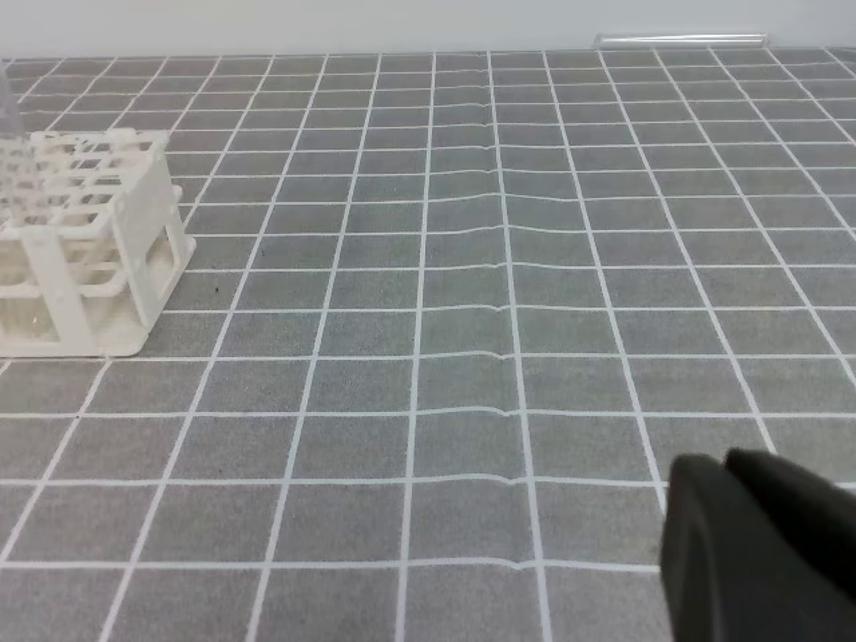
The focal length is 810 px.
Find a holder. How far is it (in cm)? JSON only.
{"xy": [92, 254], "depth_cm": 36.2}
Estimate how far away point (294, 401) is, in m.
0.354
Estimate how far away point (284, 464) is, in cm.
32.4
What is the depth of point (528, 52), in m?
0.716
